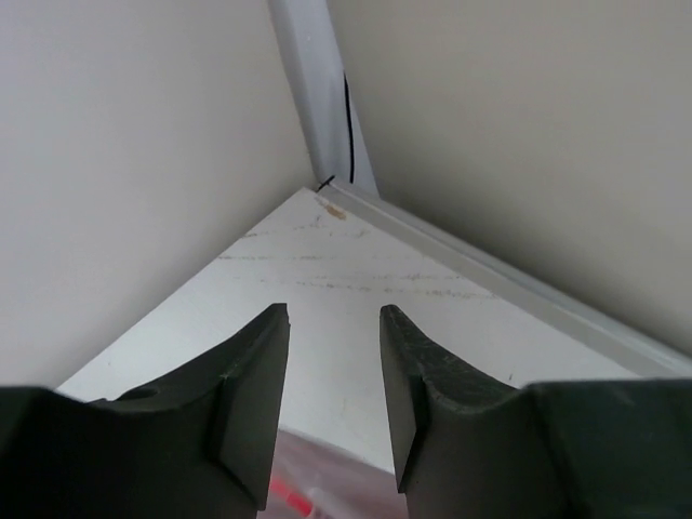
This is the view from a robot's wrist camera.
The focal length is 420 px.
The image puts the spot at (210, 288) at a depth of 418 millimetres.
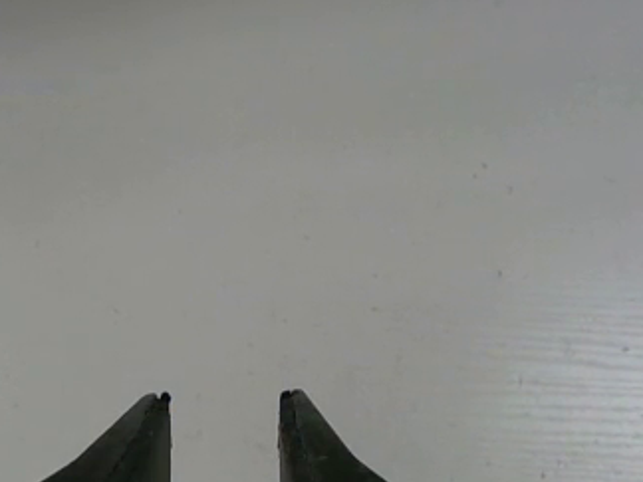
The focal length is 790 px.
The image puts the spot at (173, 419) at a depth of 385 millimetres.
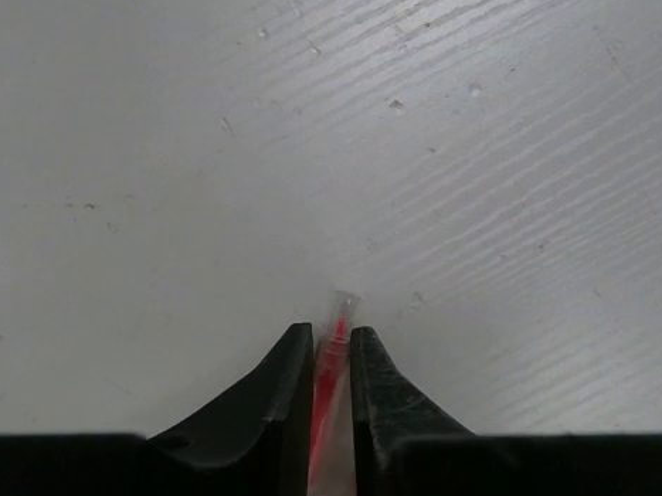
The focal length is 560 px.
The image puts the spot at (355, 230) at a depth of 149 millimetres.
